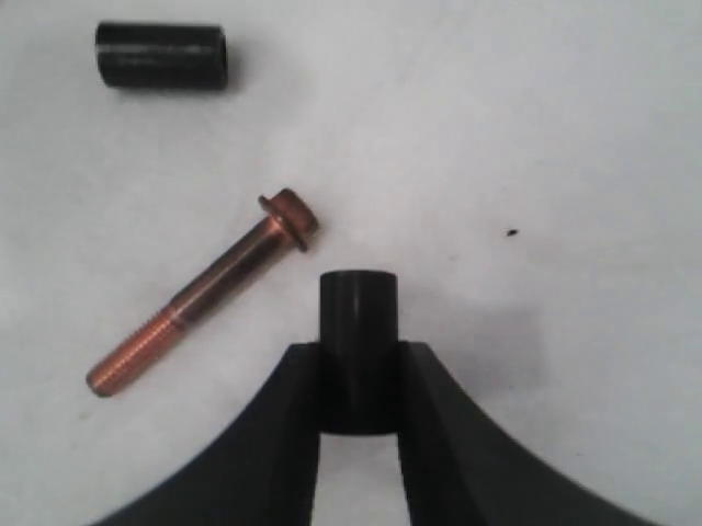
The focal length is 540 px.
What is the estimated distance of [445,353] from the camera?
155 millimetres

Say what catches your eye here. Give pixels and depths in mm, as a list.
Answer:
- loose bolt (204, 308): 143 mm
- spare sleeve (161, 54): 148 mm
- black sleeve (360, 301): 115 mm

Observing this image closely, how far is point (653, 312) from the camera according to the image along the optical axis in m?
0.161

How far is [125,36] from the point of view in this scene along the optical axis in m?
0.146

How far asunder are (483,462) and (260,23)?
5.59 inches

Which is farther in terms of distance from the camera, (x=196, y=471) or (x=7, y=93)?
(x=7, y=93)

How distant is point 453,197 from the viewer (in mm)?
162

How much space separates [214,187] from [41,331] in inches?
2.37

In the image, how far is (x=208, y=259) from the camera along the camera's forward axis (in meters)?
0.154

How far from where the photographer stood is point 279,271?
6.10 inches

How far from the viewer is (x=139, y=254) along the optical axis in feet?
0.502

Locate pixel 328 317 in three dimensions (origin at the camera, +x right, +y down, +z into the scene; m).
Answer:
(-0.005, 0.017, 0.117)

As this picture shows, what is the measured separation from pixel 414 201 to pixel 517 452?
0.095 metres

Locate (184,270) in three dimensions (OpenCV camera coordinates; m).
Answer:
(-0.047, 0.009, 0.153)

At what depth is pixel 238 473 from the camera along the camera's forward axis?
0.070 meters

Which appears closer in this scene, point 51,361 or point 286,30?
point 51,361

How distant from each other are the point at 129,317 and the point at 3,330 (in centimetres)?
3.3

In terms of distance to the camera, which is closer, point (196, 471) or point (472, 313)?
point (196, 471)
